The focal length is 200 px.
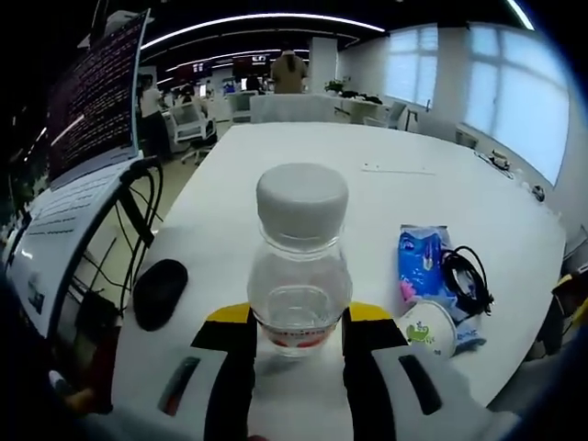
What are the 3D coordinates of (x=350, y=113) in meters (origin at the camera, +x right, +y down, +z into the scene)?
(0.904, -1.890, 3.028)

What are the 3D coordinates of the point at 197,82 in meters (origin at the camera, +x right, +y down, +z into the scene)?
(-1.806, -2.402, 2.418)

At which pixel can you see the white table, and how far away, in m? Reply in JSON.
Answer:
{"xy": [303, 156], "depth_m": 0.535}

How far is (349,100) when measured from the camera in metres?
2.738

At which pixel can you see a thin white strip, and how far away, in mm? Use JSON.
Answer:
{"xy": [397, 169], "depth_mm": 501}

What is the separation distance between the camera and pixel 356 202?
1.184ft

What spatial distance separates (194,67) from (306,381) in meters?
3.921

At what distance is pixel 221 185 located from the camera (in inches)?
15.96

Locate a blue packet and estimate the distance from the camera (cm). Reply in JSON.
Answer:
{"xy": [422, 260], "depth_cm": 22.4}

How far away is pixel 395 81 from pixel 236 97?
128.48 inches

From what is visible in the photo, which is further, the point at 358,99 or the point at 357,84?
the point at 357,84

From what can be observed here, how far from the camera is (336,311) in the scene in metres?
0.084

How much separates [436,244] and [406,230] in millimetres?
57

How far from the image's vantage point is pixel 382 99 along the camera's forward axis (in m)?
3.549

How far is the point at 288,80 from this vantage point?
212.3 cm

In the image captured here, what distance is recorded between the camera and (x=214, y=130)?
7.933 ft

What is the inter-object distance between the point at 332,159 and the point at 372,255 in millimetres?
346

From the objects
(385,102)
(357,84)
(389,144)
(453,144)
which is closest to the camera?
(389,144)

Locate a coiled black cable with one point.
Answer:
(469,281)

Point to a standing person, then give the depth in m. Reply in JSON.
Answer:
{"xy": [288, 72], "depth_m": 2.048}

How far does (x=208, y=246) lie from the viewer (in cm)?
26.4

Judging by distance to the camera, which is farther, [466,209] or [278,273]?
[466,209]

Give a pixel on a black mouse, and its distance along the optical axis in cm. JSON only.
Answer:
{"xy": [159, 292], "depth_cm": 17.4}
